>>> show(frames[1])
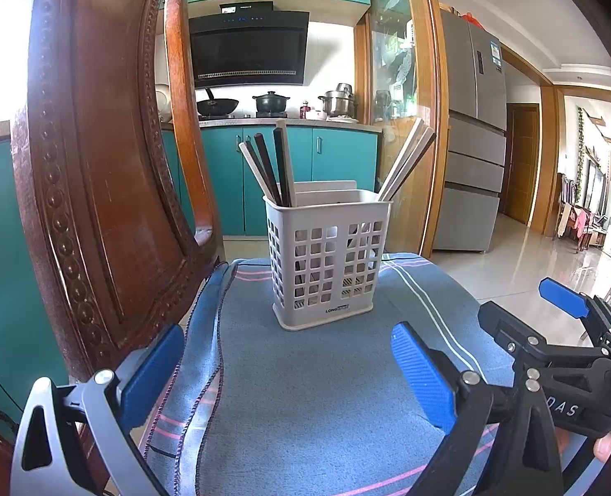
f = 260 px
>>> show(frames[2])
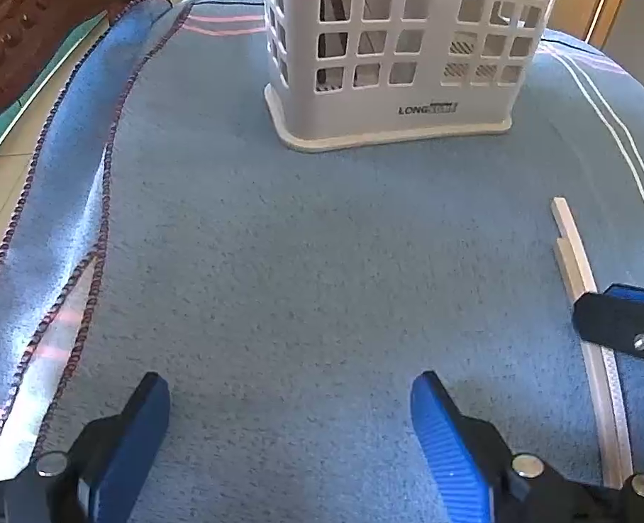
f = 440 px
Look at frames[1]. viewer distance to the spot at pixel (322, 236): 257 mm.
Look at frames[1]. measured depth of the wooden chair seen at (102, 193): 124 mm.
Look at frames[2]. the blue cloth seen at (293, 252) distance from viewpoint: 152 mm.
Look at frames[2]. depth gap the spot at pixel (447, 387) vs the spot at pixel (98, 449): 54 mm.
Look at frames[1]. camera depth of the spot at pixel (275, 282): 300 mm.
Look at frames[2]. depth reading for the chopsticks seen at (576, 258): 159 mm.
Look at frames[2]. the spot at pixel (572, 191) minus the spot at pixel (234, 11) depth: -63 mm.
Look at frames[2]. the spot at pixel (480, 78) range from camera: 185 mm.
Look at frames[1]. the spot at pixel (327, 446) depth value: 152 mm.
